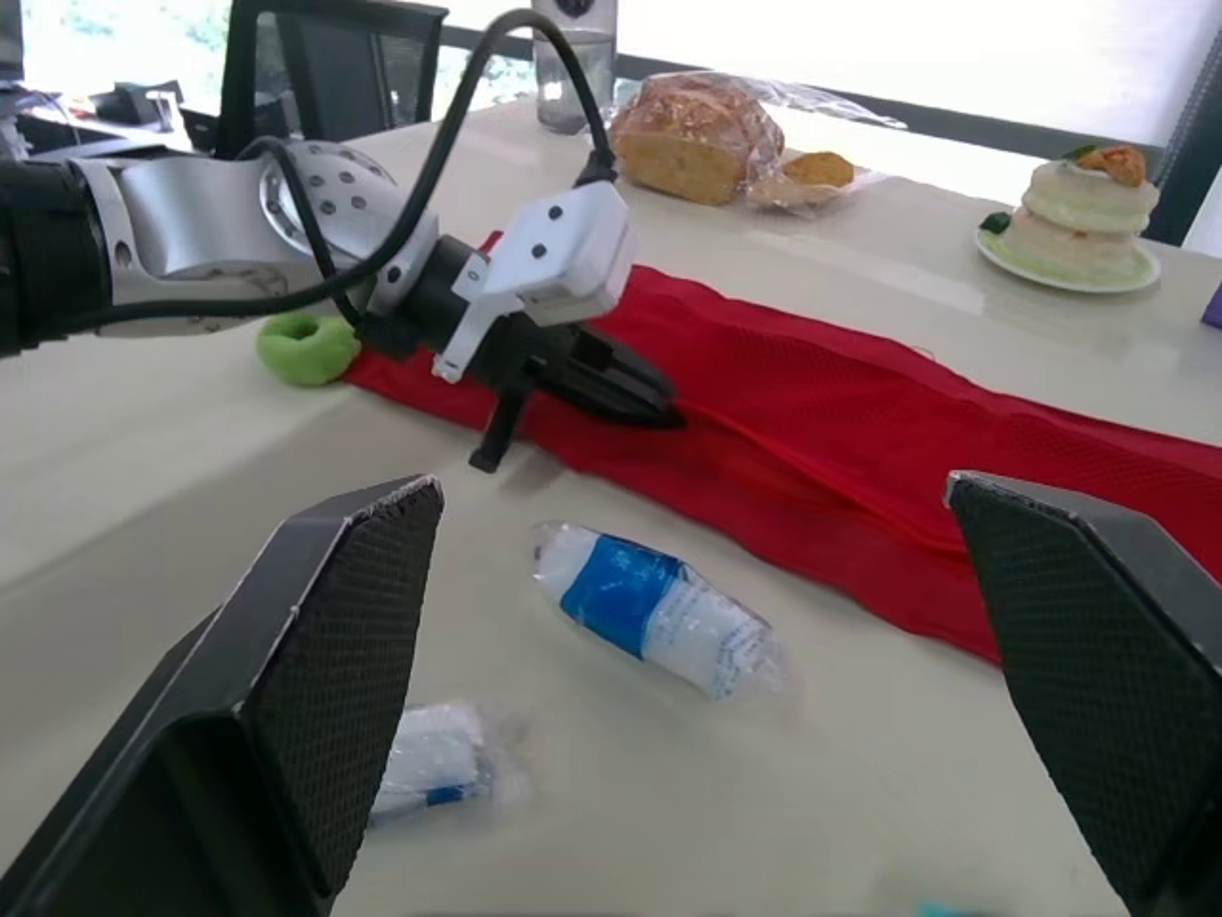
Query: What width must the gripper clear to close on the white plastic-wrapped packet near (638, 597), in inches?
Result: Approx. 1.4 inches.
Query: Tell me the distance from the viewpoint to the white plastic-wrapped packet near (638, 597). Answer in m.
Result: Approx. 0.259 meters.
